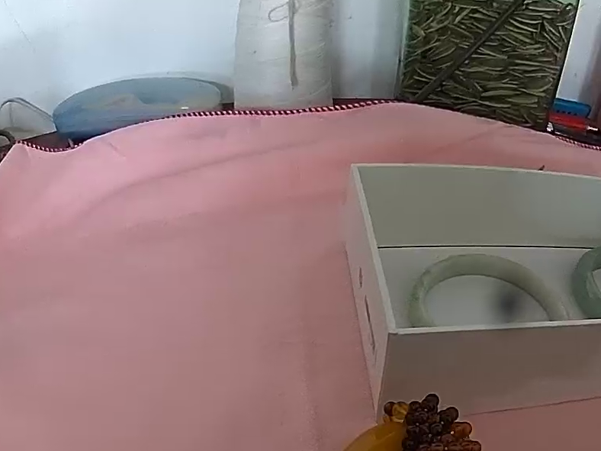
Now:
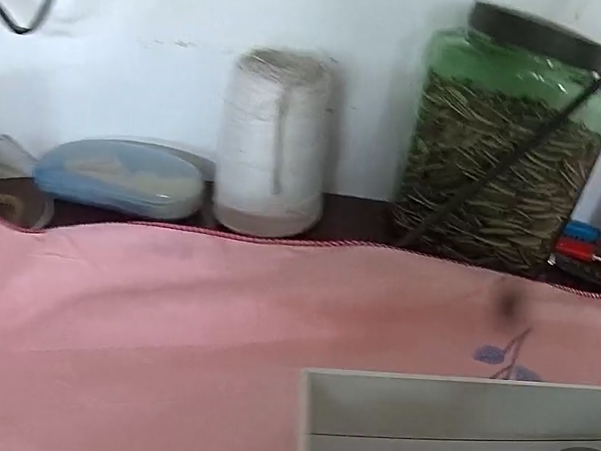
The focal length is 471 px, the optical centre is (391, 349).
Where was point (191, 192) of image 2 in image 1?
[211, 104]
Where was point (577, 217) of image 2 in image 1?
[567, 93]
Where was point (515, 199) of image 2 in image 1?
[508, 61]
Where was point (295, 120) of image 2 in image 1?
[304, 20]
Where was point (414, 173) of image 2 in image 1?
[414, 56]
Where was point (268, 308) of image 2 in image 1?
[303, 164]
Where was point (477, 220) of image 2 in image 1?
[477, 86]
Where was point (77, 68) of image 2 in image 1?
[87, 21]
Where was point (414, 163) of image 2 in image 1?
[413, 48]
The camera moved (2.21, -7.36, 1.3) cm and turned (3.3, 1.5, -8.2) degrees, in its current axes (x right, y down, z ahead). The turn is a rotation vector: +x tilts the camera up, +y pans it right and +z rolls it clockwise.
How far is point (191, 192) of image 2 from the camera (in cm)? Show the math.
Same point in image 1: (211, 104)
Lens distortion: too large to triangulate
Estimated depth ≈ 28.6 cm
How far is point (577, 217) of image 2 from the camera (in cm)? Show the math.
Same point in image 1: (567, 93)
Lens distortion: too large to triangulate
Estimated depth ≈ 37.3 cm
